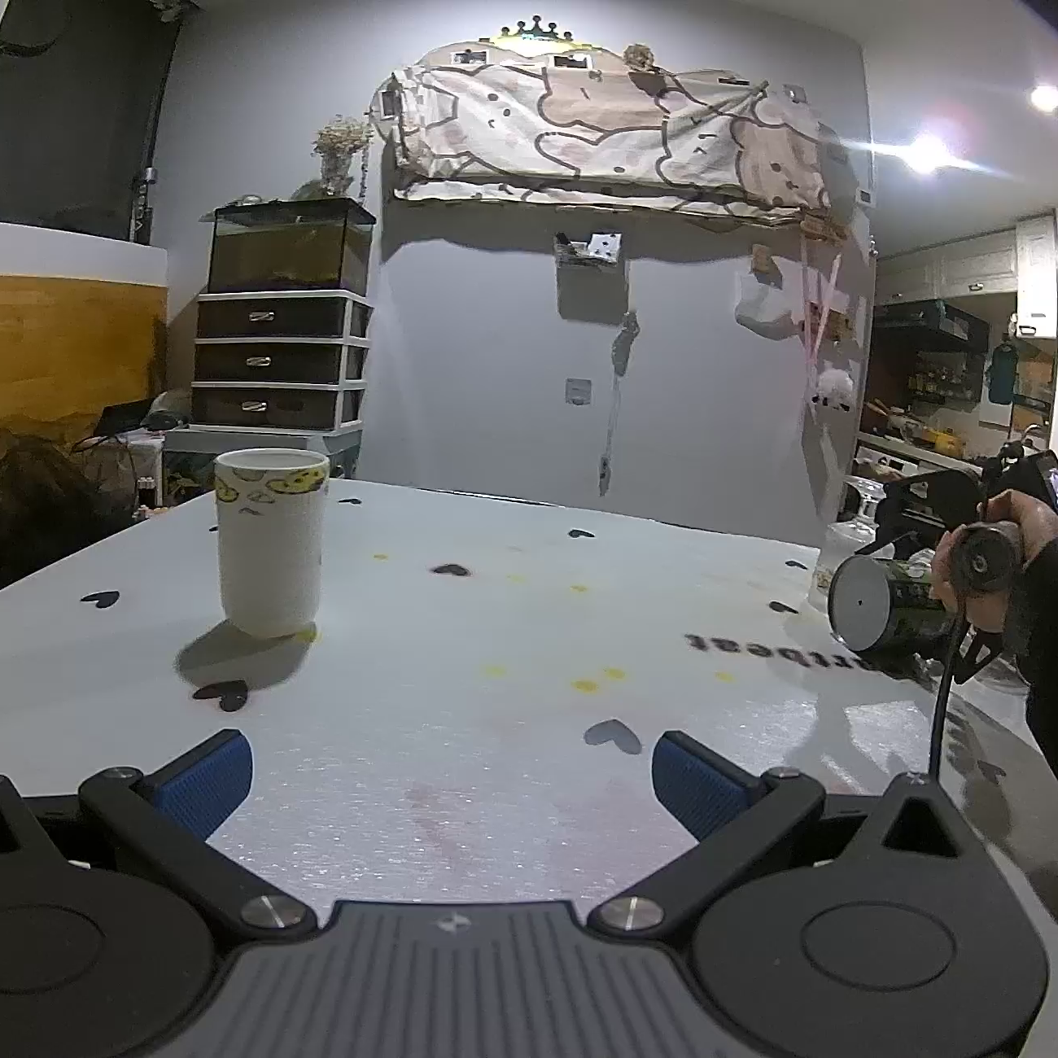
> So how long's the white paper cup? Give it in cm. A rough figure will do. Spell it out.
Eleven centimetres
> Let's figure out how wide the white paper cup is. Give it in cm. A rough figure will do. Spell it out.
Six centimetres
